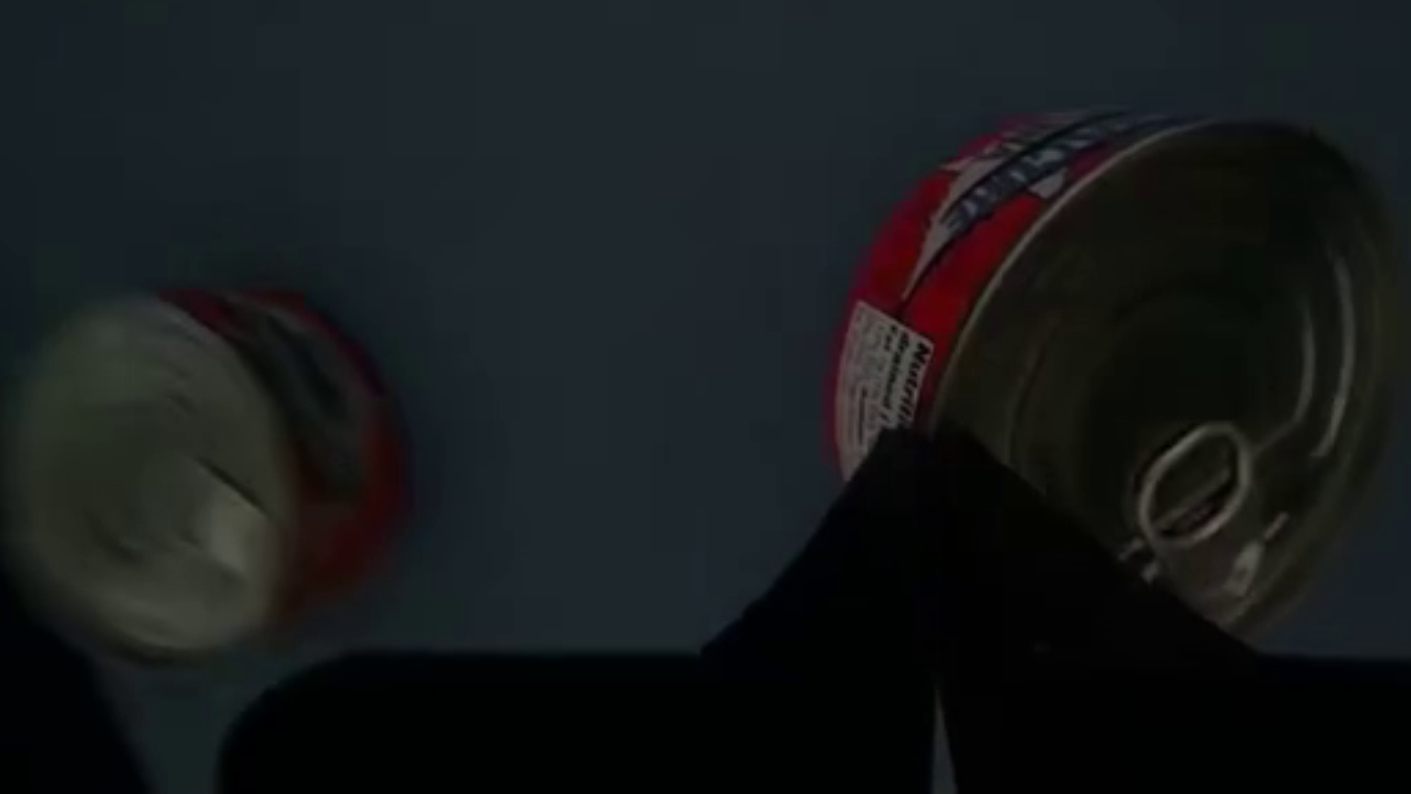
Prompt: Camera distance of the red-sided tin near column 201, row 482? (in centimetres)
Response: The camera is 19.6 cm from the red-sided tin near column 201, row 482.

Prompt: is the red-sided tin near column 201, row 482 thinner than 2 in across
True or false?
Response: False

